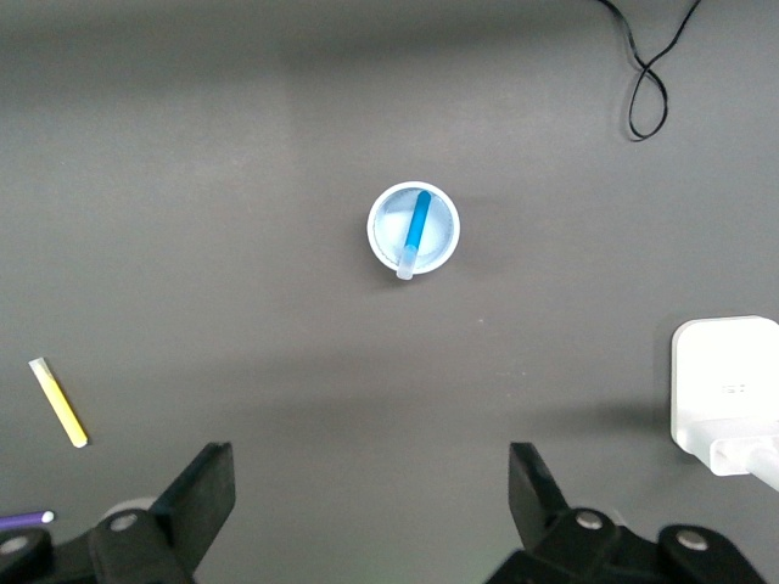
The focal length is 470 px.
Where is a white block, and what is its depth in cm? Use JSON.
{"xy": [728, 391], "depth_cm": 55.6}
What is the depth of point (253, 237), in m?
0.579
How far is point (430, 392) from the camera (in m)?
0.601
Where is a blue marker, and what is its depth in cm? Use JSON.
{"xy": [418, 225], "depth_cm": 50.1}
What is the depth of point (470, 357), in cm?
58.9
